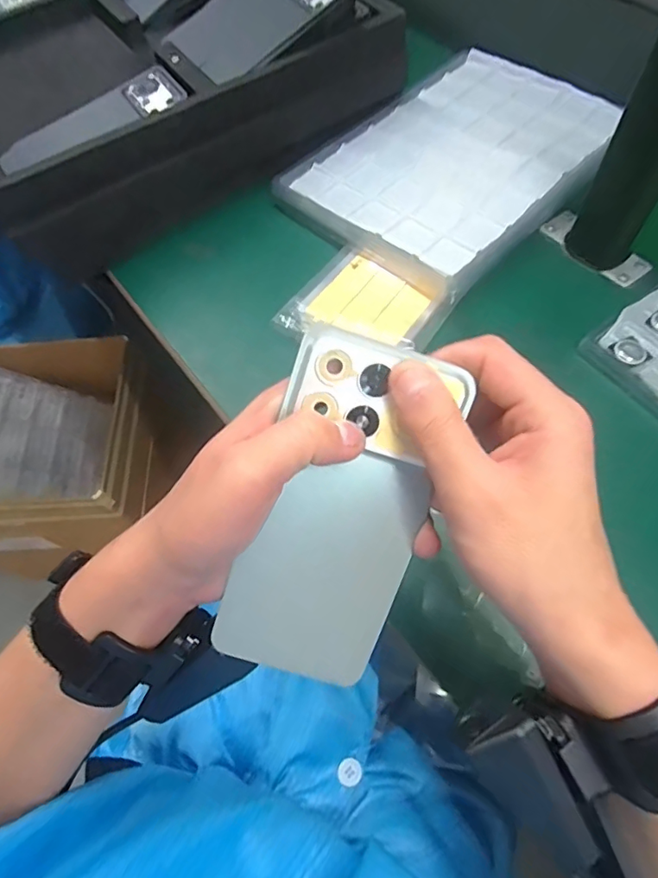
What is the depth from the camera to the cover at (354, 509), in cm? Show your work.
Edge pixels: (395, 347), (294, 674)
Real span across the line of sight ≈ 15.0 cm
Span in the image = √((395 - 294)² + (674 - 347)²) = 342 px
Focal length ≈ 520 px
Depth = focal length × real span / span in the image = 520 × 15.0 / 342 = 22.8 cm
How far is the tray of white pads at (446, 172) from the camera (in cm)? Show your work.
Edge pixels: (273, 193), (620, 110)
Real span across the line of sight ≈ 35.8 cm
Span in the image = √((620 - 273)² + (193 - 110)²) = 357 px
Depth = focal length × real span / span in the image = 520 × 35.8 / 357 = 52.1 cm
